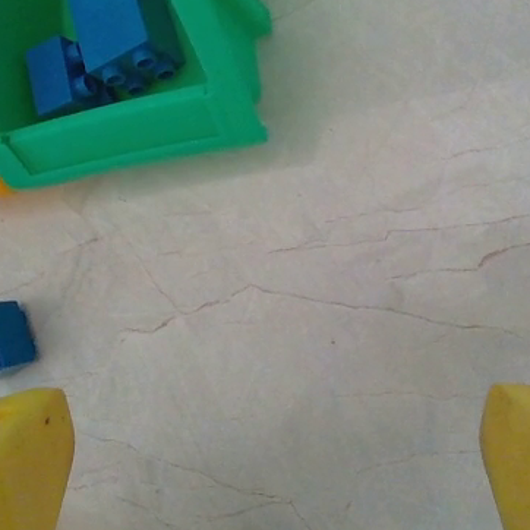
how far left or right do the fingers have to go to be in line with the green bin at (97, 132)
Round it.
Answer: left 3 in
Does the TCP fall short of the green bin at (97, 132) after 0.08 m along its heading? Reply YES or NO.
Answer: YES
